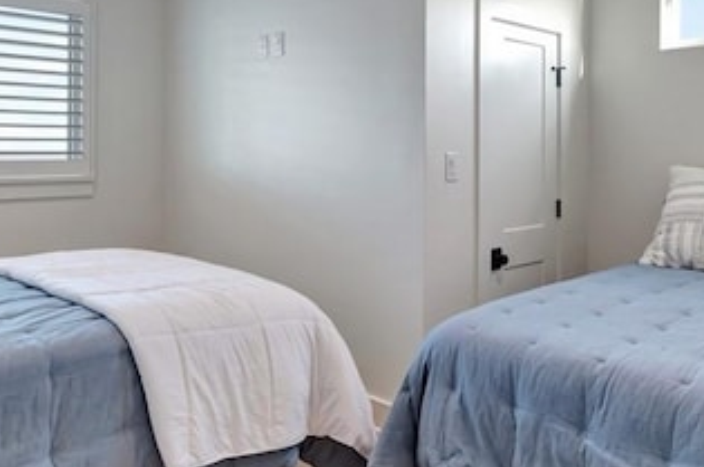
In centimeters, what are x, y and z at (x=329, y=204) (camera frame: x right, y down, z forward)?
(-10, -15, 323)

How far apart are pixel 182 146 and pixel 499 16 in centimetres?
217

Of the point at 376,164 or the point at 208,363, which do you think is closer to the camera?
the point at 208,363

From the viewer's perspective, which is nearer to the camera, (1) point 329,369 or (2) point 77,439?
(2) point 77,439

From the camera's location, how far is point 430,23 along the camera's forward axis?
2.73m

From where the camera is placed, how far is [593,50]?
3.65m

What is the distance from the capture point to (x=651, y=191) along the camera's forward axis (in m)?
3.50

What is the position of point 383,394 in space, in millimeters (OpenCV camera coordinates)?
(143, 707, 3054)

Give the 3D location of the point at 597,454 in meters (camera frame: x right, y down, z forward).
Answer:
(0.59, 0.53, 1.66)

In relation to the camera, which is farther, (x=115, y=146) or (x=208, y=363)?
(x=115, y=146)

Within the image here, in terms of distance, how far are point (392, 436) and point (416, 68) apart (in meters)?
1.48

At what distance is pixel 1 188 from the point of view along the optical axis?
12.1ft

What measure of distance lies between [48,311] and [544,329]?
1.47 metres

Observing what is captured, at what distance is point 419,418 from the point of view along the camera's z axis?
2064 mm

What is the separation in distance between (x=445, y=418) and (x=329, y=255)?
139cm

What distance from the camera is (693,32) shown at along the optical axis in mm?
3316

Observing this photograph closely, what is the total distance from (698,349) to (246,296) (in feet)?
4.33

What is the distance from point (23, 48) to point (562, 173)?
3071 millimetres

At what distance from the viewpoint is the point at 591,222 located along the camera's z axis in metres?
3.74

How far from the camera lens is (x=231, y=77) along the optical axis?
3778 millimetres

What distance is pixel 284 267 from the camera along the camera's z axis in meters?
3.52

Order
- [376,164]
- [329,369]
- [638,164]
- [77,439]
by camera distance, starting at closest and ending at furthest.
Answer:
[77,439], [329,369], [376,164], [638,164]

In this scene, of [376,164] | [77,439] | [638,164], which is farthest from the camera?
[638,164]
